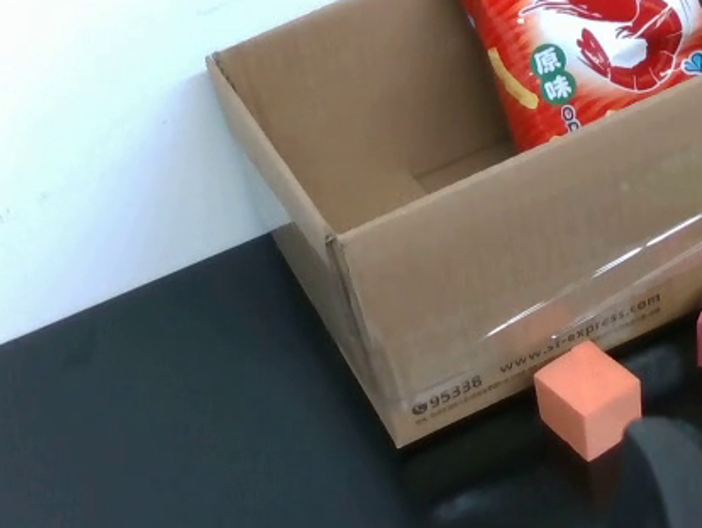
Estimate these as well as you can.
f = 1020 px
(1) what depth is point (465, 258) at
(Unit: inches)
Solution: 18.8 inches.
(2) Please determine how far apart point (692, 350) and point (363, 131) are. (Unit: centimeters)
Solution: 24.9 centimeters.
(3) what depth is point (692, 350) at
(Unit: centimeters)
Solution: 56.1 centimeters.
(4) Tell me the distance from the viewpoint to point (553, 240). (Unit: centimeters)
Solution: 49.4 centimeters.
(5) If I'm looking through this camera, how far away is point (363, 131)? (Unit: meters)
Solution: 0.682 meters.
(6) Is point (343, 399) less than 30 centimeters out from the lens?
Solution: Nope.
